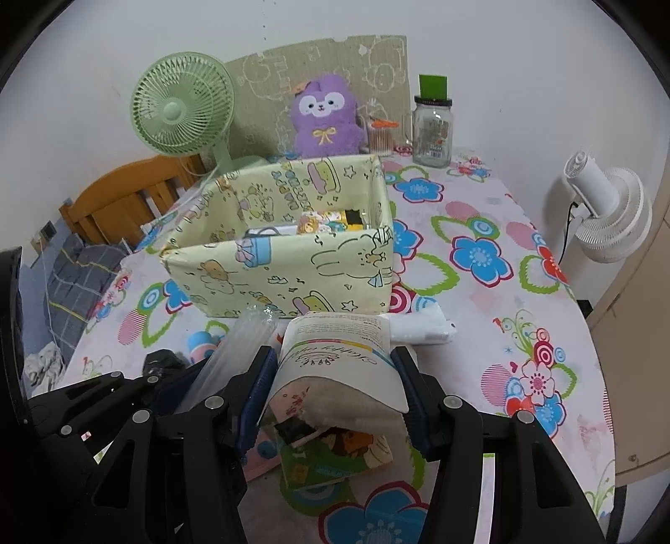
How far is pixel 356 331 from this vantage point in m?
0.128

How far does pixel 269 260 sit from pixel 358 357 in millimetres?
105

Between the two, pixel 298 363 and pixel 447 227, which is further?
pixel 447 227

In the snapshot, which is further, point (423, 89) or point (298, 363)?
point (423, 89)

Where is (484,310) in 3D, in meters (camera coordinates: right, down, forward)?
(0.149, 0.023, 0.221)

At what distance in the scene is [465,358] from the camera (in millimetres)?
194

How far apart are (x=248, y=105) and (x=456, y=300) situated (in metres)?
0.613

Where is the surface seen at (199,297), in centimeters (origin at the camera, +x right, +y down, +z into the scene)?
(-12.7, 1.0, 22.2)

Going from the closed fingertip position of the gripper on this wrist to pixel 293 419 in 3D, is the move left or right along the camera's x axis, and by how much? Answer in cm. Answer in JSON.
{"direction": "left", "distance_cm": 2.7}

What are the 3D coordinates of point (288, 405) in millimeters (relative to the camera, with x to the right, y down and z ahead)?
(-31, 82, 163)

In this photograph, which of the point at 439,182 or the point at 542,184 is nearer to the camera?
the point at 439,182

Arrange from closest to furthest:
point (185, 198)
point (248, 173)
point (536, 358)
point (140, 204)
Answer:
point (536, 358)
point (248, 173)
point (185, 198)
point (140, 204)

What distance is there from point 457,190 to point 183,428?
45.1cm

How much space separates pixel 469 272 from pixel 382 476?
0.717 feet

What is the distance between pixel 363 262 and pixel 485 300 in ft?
0.476

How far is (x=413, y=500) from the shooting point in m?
0.127

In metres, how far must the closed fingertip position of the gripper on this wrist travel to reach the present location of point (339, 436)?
0.063

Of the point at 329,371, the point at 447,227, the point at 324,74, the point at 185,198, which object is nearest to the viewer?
the point at 329,371

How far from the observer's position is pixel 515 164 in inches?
19.67

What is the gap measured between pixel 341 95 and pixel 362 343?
50.2 centimetres

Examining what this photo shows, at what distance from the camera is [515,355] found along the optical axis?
0.185 m

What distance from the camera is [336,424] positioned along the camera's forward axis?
0.133m

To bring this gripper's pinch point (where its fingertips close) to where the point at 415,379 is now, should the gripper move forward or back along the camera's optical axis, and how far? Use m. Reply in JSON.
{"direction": "back", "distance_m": 0.040}

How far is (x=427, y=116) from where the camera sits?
1.205 ft

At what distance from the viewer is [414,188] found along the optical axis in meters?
0.385

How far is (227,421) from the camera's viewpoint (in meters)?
0.070

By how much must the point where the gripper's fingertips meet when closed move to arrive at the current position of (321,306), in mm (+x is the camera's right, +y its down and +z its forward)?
(-11, -20, 92)
